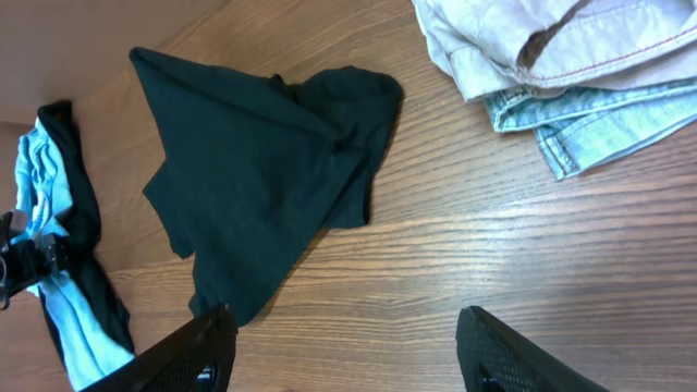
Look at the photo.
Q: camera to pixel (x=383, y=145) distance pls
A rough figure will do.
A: Estimated at 36 cm.
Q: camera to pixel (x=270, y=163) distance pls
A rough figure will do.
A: Estimated at 40 cm.
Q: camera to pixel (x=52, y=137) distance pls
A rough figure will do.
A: Estimated at 71 cm.
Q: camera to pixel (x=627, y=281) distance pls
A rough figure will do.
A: Estimated at 26 cm.
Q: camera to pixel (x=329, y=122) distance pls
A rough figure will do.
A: Estimated at 38 cm.
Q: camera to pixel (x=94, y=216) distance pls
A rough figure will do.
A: Estimated at 64 cm.
